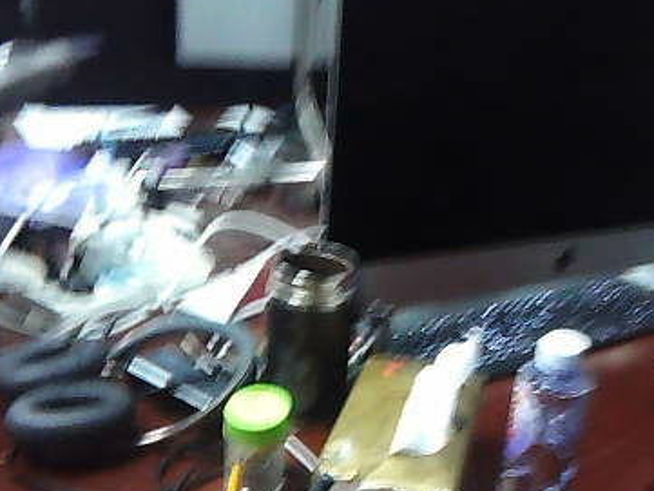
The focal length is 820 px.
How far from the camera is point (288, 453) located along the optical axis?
0.748 m

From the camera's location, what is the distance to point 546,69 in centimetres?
83.8

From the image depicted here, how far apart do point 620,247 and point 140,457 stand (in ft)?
2.047

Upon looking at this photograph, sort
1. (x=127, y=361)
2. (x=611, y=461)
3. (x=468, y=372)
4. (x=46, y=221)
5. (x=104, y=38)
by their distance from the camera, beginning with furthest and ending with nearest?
1. (x=104, y=38)
2. (x=46, y=221)
3. (x=127, y=361)
4. (x=611, y=461)
5. (x=468, y=372)

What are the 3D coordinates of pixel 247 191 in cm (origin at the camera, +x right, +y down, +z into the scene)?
(-13.0, -8.9, 139.1)

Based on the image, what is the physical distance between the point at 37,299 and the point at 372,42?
1.539 ft

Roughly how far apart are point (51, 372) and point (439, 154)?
1.348 ft

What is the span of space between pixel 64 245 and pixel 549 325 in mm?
590

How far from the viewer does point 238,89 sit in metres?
1.306

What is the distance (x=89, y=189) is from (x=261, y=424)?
0.592m

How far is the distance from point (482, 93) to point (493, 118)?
0.034m

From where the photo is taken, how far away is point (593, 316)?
3.389 ft

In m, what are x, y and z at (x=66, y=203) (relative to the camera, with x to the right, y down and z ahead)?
(-0.335, -0.053, 1.129)

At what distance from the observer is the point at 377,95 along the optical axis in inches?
29.98

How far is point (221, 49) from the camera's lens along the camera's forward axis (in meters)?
1.254

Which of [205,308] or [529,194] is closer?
[529,194]

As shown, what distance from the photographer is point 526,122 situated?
85.4 centimetres

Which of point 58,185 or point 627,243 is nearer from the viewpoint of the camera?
point 627,243

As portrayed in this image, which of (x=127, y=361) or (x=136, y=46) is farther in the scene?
(x=136, y=46)

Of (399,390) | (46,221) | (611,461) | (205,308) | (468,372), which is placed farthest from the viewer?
(46,221)

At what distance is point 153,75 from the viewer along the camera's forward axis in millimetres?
1244

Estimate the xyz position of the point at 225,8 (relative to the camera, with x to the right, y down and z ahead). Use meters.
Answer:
(-0.143, -0.341, 1.226)

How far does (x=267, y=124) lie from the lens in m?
1.515
